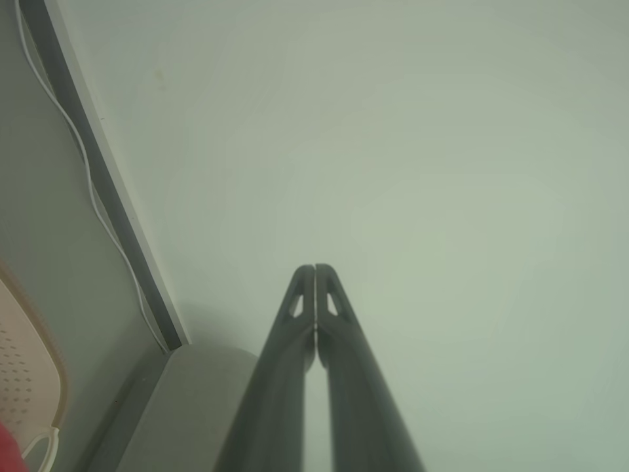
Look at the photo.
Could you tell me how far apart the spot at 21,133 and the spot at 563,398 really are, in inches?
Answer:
57.1 in
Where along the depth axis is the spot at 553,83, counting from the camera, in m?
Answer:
0.537 m
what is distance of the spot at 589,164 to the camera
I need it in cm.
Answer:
59.3 cm
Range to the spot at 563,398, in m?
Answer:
0.897 m
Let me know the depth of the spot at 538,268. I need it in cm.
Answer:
70.4 cm
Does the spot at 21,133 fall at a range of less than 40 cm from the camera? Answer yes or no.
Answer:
no
